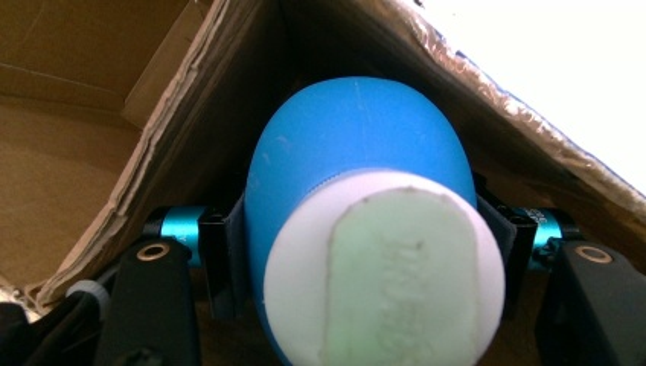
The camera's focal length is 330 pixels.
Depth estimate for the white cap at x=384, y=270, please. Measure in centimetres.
5.8
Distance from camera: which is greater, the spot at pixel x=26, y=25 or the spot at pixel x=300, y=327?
spot at pixel x=26, y=25
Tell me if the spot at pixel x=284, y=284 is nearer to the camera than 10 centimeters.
yes
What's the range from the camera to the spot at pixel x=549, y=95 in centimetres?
22.3
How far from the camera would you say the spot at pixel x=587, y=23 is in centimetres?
21.5
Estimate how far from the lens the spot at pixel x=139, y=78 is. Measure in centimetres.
22.6
